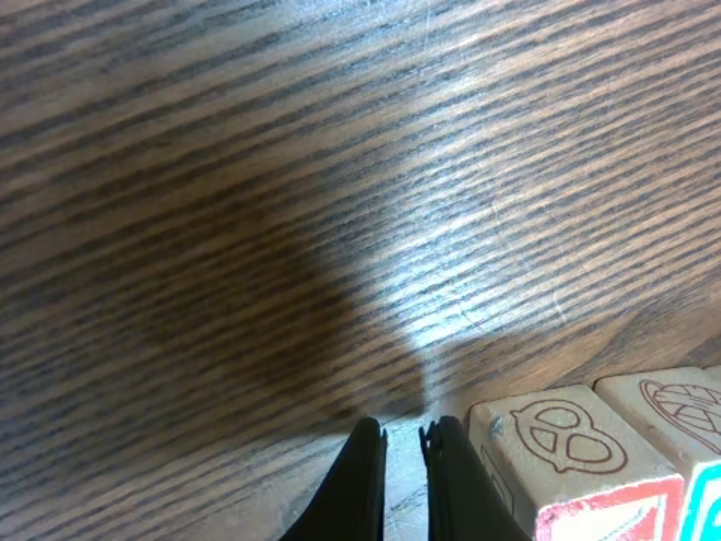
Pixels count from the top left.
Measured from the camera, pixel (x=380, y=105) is 8.3 cm away.
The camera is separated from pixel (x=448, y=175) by 8.8 cm.
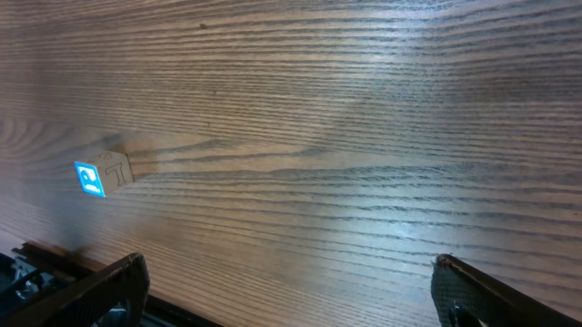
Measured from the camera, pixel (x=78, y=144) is 29.5 cm away.
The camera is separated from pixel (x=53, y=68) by 26.7 cm.
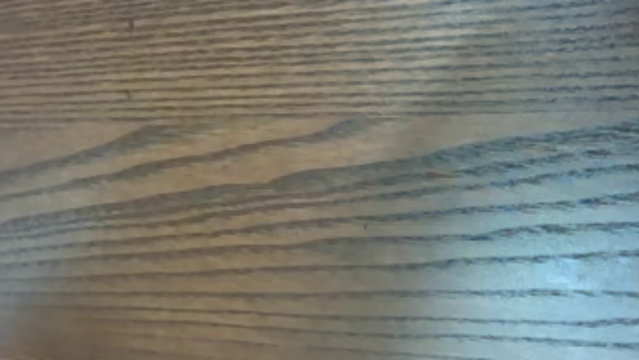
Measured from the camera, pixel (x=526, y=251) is 16.8 cm away.
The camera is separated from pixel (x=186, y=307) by 24.0 cm.
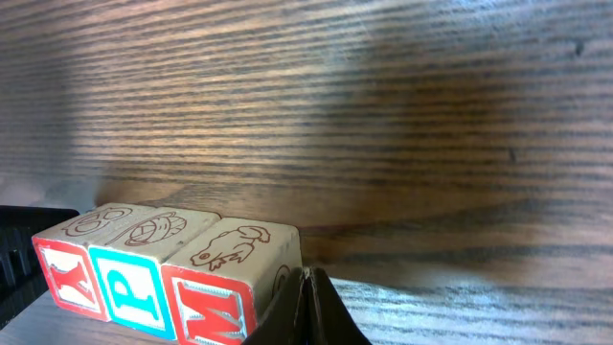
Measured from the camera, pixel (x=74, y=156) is 13.3 cm away.
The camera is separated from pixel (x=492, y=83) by 6.9 cm.
